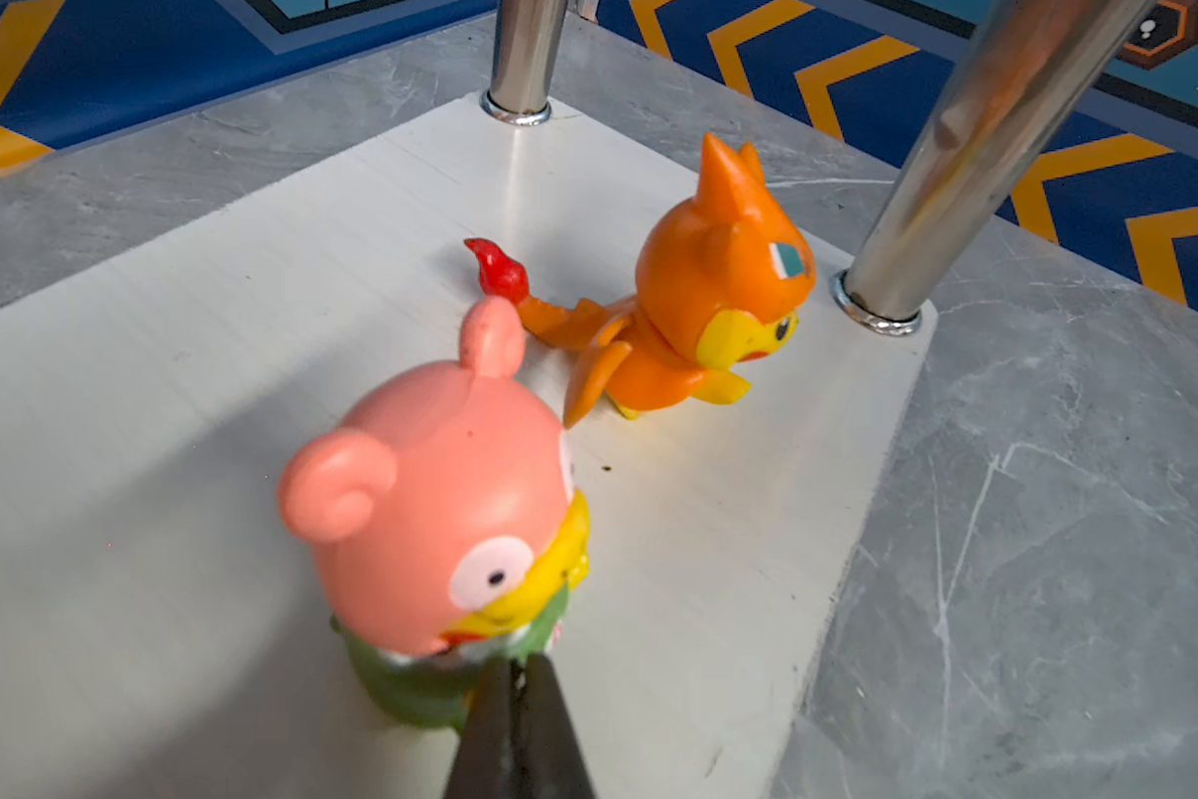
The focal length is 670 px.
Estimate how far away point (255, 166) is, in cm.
34.1
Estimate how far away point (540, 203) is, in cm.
24.3
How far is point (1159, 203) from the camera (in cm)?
45.3
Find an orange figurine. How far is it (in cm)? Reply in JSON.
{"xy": [724, 271], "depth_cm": 14.1}
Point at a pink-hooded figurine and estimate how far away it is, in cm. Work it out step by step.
Pixel: (433, 503)
Edge pixels: (323, 585), (570, 466)
Size in pixels = sqrt((570 - 323)^2 + (585 - 466)^2) = 274 px
Physical size: about 3.8 cm
Depth = focal length * physical size / size in pixels = 670 * 3.8 / 274 = 9.3 cm
